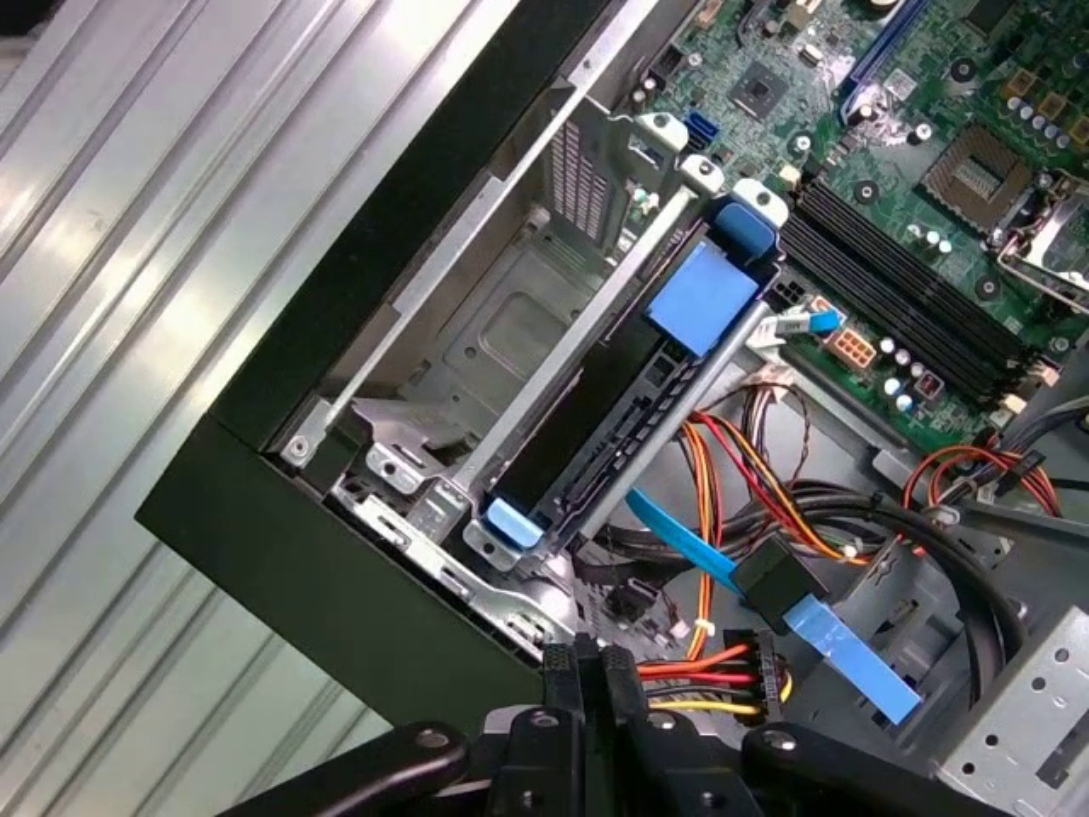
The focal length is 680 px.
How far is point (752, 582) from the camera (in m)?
0.143
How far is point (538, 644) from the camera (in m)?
0.184
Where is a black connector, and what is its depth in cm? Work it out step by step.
Location: (773, 579)
Endpoints: (753, 609), (801, 563)
Span in pixels = √((801 − 753)² + (609 − 563)²) = 66 px
True span ≈ 1.4 cm
Depth = focal length × true span ÷ span in pixels = 680 × 1.4 ÷ 66 = 14.4 cm
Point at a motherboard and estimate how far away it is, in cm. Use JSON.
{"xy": [916, 126], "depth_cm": 33.0}
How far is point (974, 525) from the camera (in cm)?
30.5
